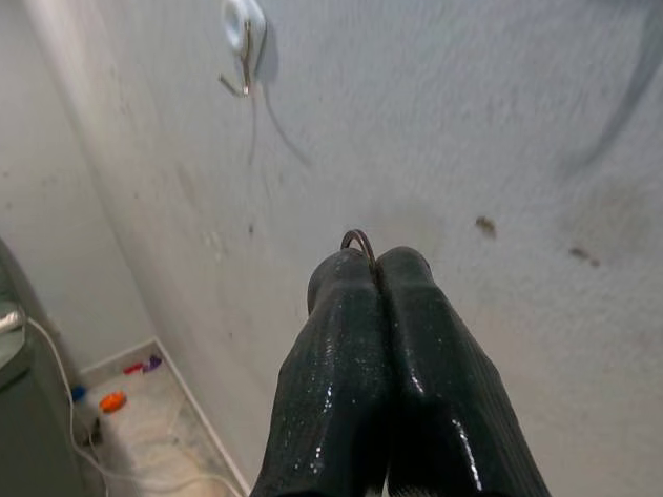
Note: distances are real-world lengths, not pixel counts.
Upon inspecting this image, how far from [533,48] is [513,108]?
1.8 cm

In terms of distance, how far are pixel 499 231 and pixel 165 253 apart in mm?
744

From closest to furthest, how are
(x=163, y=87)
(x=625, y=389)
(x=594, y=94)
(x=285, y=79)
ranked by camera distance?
1. (x=594, y=94)
2. (x=625, y=389)
3. (x=285, y=79)
4. (x=163, y=87)

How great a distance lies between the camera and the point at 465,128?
0.154 m

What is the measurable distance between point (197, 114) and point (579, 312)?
0.350 metres

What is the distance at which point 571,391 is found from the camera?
0.155 metres

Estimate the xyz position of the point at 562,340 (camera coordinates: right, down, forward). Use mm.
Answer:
(83, 33, 152)

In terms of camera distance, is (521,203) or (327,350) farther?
(521,203)

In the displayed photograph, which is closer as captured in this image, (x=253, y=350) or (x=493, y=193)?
(x=493, y=193)

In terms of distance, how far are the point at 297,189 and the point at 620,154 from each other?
191 mm

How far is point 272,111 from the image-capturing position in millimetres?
268

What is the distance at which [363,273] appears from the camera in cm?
8.4

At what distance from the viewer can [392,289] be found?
0.077 metres

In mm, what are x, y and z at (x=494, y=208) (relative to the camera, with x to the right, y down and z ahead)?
(60, -15, 156)

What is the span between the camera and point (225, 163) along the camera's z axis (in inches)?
14.65

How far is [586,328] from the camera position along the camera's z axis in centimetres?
14.2

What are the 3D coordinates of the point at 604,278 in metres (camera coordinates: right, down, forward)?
(0.085, 0.010, 0.132)

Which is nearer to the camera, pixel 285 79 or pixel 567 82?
pixel 567 82

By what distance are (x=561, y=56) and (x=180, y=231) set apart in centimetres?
57.9

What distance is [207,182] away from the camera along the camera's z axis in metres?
0.434

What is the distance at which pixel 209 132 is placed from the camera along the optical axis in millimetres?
377

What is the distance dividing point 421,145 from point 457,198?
0.086 feet

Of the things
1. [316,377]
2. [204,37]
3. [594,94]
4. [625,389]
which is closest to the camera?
[316,377]
